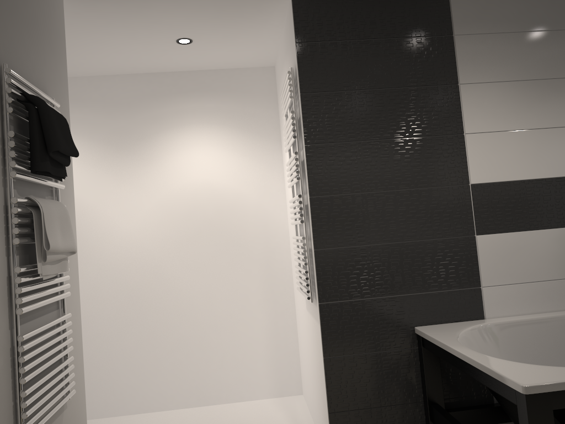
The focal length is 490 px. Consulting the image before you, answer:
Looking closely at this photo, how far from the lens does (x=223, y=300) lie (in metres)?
3.68

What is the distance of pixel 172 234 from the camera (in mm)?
3685

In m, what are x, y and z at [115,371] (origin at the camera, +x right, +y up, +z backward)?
(-1.22, -1.29, -3.58)

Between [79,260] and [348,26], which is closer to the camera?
[348,26]

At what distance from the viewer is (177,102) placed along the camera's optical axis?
3.77 m

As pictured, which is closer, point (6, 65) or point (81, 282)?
point (6, 65)

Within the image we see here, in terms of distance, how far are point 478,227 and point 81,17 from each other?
2.49 metres

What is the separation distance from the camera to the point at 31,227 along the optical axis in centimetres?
186

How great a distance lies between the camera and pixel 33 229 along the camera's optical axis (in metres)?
1.78

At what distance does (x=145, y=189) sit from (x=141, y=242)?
0.40m

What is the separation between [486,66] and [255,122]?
5.69 ft

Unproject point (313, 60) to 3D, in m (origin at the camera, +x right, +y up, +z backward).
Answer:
(0.17, 0.73, -2.65)

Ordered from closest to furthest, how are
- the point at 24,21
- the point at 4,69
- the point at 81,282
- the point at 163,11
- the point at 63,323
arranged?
1. the point at 4,69
2. the point at 24,21
3. the point at 63,323
4. the point at 163,11
5. the point at 81,282

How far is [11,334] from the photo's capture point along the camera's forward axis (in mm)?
1641

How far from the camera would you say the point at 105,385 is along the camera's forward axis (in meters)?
3.56

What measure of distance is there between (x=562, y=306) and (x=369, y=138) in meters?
1.40

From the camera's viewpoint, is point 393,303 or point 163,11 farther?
point 163,11

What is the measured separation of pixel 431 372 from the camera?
251 centimetres

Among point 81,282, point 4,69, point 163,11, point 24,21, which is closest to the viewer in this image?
point 4,69

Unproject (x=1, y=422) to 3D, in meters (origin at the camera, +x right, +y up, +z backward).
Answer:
(-0.88, -0.71, -1.53)

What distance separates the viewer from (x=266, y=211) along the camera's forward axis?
376 centimetres

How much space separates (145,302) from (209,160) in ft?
3.81

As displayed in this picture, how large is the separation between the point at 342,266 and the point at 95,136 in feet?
7.27
